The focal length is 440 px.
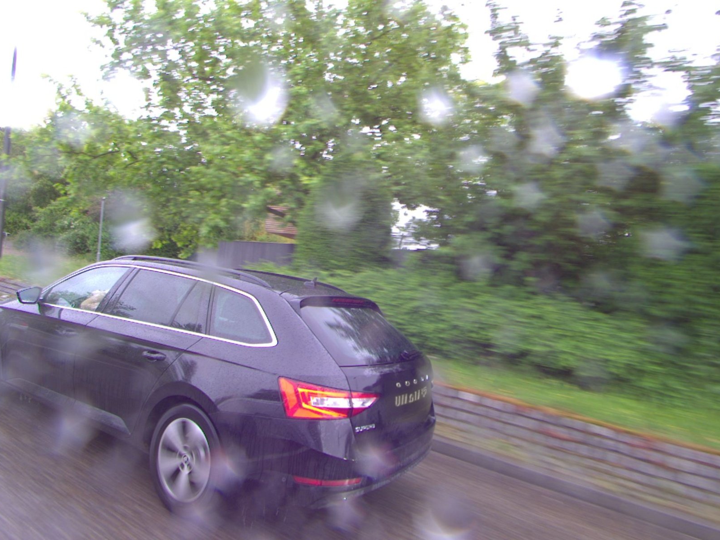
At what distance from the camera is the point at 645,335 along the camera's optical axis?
5.59 m

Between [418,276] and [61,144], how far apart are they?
11365 mm

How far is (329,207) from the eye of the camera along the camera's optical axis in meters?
9.14

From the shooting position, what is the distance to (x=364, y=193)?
9106 mm

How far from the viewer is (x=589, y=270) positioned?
7.72 metres

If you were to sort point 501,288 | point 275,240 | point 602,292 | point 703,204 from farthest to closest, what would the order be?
1. point 275,240
2. point 501,288
3. point 602,292
4. point 703,204

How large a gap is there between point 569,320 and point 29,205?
41925 mm

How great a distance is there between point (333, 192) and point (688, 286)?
6162 mm

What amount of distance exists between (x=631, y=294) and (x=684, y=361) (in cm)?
97

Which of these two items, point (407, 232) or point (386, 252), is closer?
point (407, 232)

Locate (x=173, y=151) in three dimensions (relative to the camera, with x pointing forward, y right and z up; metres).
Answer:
(12.14, -5.09, 3.09)

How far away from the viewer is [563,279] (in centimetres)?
726

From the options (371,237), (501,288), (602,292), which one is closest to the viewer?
(602,292)

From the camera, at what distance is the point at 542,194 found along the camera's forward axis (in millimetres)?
6037

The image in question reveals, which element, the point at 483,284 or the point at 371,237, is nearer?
the point at 483,284

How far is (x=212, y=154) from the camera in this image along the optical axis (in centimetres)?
975

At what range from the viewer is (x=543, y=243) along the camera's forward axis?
6478mm

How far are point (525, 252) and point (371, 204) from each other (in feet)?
10.4

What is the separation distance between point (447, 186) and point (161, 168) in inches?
330

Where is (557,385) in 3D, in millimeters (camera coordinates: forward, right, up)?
(5601, 2496, -1412)

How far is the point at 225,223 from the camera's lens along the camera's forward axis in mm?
10350

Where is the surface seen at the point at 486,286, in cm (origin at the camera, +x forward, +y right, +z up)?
(691, 196, -25)
